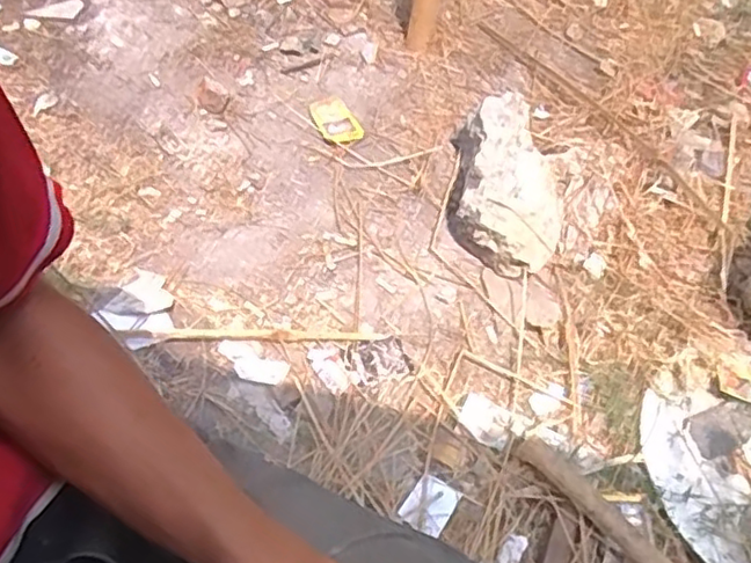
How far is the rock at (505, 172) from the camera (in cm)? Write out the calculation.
Edge pixels: (505, 92), (505, 276)
Real size ~ 29.7 cm
Apparent size = 276 - 92 = 184 px
Focal length ~ 710 px
Distance = focal length * real size / apparent size = 710 * 29.7 / 184 = 114.6 cm
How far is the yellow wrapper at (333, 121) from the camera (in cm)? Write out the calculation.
Edge pixels: (321, 100), (350, 143)
Real size ~ 9.1 cm
Apparent size = sqrt((350 - 321)**2 + (143 - 100)**2) = 52 px
Distance = focal length * real size / apparent size = 710 * 9.1 / 52 = 124.2 cm
